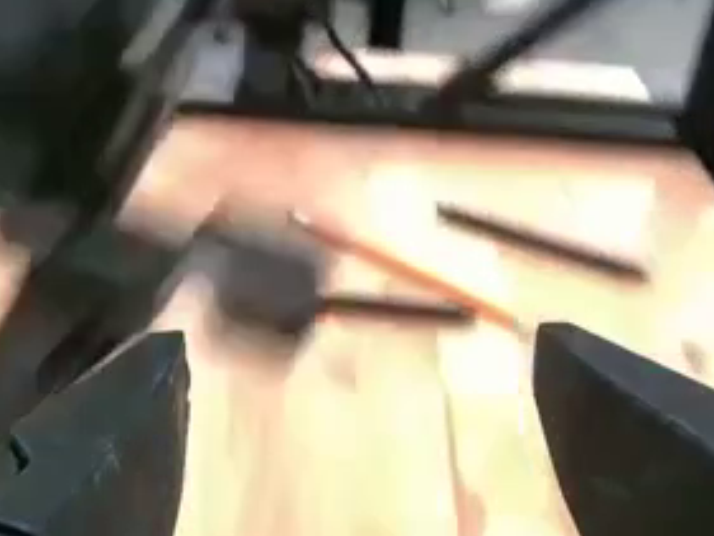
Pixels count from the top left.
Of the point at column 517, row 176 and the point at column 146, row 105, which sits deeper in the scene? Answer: point at column 517, row 176
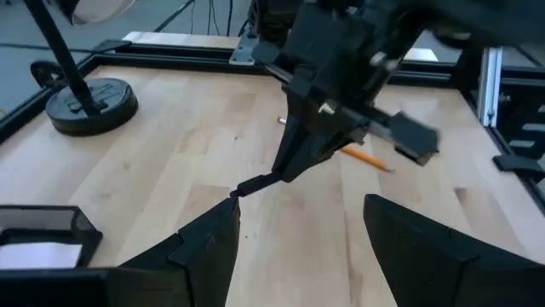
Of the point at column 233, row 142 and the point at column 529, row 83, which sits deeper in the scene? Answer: point at column 529, row 83
